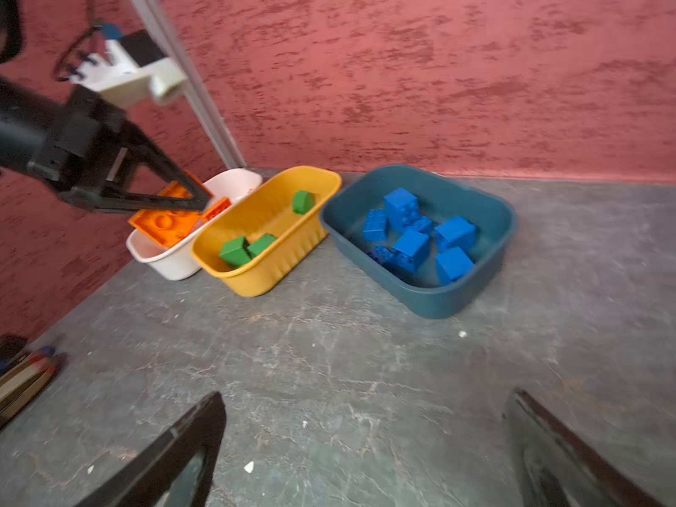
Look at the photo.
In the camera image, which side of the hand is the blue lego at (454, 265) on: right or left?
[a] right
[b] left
[a] right
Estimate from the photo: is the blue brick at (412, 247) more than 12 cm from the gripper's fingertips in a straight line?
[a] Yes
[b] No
[a] Yes
